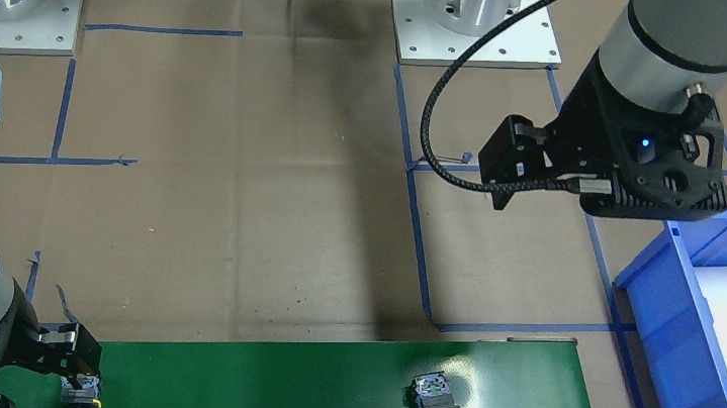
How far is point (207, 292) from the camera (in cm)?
87.5
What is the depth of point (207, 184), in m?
0.952
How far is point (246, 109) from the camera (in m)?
1.023
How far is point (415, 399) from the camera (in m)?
0.743
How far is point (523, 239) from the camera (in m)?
0.941
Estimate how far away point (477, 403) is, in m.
0.752
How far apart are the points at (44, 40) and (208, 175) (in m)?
0.341
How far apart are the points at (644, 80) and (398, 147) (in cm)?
58.6
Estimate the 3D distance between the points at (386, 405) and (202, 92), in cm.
53.0
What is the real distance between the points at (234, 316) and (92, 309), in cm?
17.3
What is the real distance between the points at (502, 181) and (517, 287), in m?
0.382
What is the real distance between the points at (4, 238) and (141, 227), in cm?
17.3
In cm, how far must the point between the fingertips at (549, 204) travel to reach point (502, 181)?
7.1
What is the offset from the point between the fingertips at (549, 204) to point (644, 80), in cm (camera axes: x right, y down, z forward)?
-1.2, -6.9, -18.5
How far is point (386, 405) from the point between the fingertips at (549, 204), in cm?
28.2
